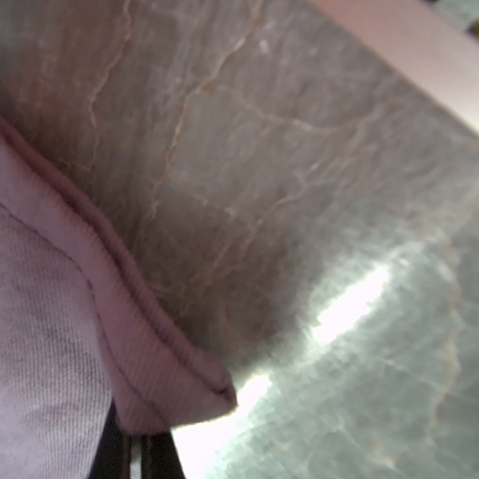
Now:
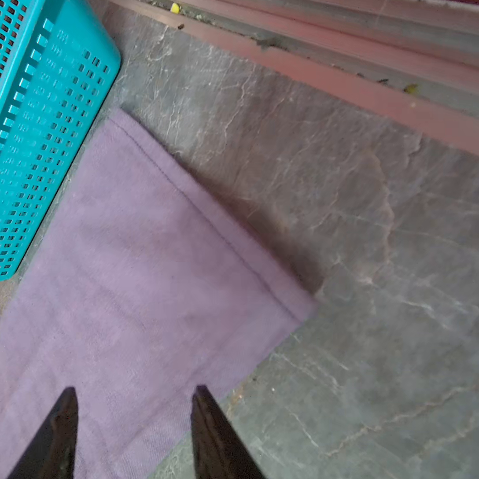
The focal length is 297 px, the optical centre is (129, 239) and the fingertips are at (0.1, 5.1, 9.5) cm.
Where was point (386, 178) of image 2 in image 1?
[463, 298]
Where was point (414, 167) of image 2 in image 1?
out of view
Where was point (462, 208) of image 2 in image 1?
out of view
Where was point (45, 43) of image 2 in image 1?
out of view
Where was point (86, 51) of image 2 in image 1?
out of view
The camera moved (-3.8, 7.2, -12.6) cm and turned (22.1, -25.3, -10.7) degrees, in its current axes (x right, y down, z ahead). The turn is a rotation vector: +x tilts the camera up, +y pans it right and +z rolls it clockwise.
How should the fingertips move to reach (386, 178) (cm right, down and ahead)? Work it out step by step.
Same point in image 1: (463, 298)
Lens distortion: small
Without the rotation = (463, 298) rotated by (-22.1, 25.3, 10.7) degrees = (1620, 1011)
Shift in x = 1620 - 386 = 1234 px
Pixels from centre = 1620 - 129 = 1491 px
Depth = (focal length * move right - pixels from centre * move ahead) / shift = (297 * (-3.8) - 1491 * (-12.6)) / 1234 = (-1128.6 - (-18786.6)) / 1234 = 17658 / 1234 = 14.3 cm
Right of the camera ~ 12.4 cm
Down from the camera ~ -2.7 cm
From the fingertips = (right, down, depth) - fingertips = (12.4, -2.7, 14.3) - (0.1, 5.1, 9.5) = (12.3, -7.8, 4.8) cm
Between the fingers? no
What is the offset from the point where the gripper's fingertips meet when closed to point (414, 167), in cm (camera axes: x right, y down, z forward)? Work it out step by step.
Same point in image 1: out of view, so can't triangulate
Estimated depth ~ 13.8 cm
Right of the camera ~ 13.3 cm
Down from the camera ~ -3.1 cm
From the fingertips = (right, down, depth) - fingertips = (13.3, -3.1, 13.8) - (0.1, 5.1, 9.5) = (13.2, -8.2, 4.3) cm
Between the fingers? no
